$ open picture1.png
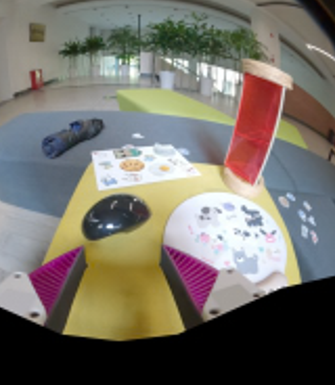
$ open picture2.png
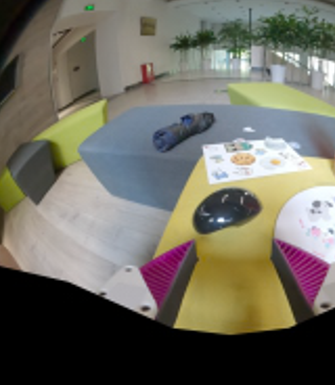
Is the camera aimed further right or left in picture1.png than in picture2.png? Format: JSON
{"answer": "right"}
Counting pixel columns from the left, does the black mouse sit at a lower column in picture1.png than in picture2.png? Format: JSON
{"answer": "yes"}
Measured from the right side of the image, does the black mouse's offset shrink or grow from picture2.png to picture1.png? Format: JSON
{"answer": "grow"}
